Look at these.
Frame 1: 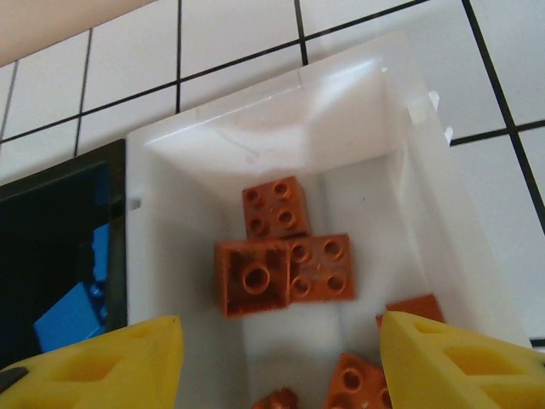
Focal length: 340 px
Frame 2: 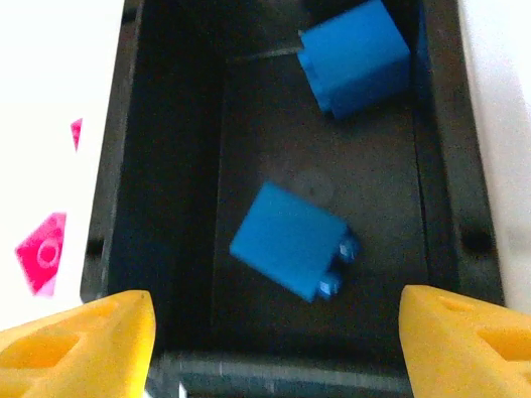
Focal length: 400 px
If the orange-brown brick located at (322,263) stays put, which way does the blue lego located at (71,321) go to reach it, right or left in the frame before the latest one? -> Right
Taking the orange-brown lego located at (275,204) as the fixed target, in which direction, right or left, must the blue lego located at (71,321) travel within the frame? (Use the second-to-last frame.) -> Right
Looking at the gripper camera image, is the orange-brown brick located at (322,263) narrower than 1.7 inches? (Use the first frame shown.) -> Yes
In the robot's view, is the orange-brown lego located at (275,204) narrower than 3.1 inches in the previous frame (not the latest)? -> Yes
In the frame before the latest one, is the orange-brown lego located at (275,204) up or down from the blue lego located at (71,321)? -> Up
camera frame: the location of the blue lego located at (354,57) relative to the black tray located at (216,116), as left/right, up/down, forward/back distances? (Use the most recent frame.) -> 2.5 inches right, then 0.8 inches up, then 1.6 inches back
